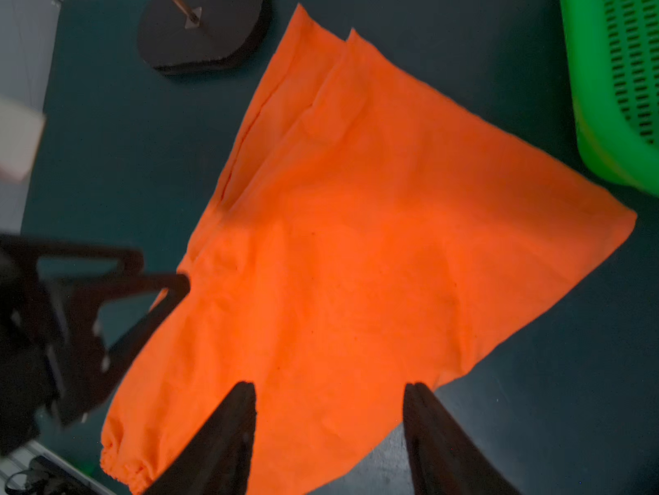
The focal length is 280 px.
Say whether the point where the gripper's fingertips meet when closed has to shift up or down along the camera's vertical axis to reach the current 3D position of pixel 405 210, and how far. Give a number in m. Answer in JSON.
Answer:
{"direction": "up", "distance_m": 0.082}

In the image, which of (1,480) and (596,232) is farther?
(1,480)

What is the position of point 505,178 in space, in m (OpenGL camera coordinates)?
(0.149, 0.054, -0.244)

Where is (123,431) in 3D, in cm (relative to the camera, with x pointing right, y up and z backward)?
(-22.4, -18.6, -29.0)

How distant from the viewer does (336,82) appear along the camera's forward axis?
0.28 metres

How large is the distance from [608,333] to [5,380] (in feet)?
1.22

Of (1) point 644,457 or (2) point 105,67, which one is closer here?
(1) point 644,457

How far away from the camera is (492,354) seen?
0.810ft

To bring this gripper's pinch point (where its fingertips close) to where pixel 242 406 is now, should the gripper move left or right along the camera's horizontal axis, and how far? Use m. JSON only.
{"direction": "left", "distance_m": 0.021}

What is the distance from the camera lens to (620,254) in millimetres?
229

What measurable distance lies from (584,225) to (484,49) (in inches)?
7.06

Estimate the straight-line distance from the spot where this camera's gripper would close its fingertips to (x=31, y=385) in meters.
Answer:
0.13

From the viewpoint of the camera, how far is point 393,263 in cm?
26.4

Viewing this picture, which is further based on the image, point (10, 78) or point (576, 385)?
point (10, 78)

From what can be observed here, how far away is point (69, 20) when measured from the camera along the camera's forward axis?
0.50 m

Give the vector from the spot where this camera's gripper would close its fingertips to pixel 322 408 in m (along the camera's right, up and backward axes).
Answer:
(-0.003, -0.091, -0.165)

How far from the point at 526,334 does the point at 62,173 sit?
27.28 inches

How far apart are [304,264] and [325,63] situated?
20.1 cm

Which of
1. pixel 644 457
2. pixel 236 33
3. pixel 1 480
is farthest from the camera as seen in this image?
pixel 1 480

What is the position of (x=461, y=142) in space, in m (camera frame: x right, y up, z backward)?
(0.120, 0.089, -0.259)

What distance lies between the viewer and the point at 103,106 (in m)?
0.44

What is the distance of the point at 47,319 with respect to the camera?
119 mm

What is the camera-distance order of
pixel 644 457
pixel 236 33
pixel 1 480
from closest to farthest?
pixel 644 457, pixel 236 33, pixel 1 480

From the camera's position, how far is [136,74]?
16.76 inches

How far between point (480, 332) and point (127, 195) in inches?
18.87

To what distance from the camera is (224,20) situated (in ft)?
1.15

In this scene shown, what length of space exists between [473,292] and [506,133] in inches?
5.11
